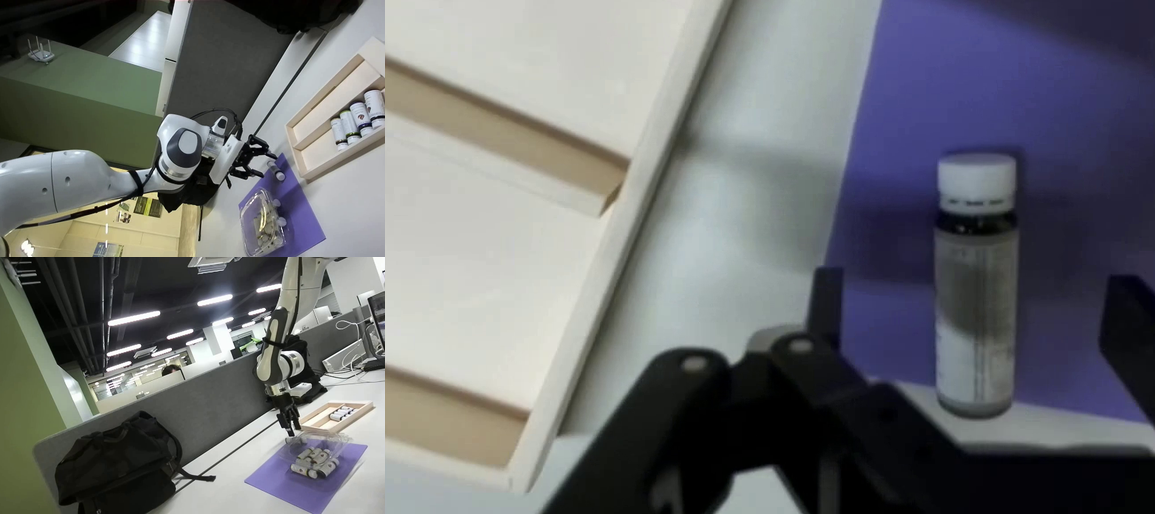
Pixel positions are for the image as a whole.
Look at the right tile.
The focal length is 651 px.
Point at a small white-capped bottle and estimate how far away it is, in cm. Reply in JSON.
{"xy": [977, 301], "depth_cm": 19.7}
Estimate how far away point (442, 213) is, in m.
0.187
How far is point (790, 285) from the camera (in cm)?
20.9
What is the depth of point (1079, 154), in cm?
20.5
